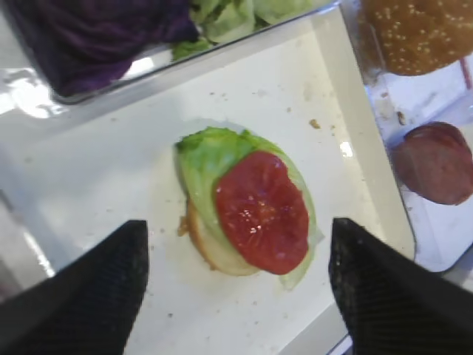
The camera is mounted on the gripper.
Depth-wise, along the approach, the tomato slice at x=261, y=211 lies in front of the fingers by 4 inches.
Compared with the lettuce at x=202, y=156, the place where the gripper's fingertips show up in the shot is lower.
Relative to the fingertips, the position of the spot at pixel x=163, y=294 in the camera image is lower.
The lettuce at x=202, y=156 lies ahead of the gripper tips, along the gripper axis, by 4 inches.
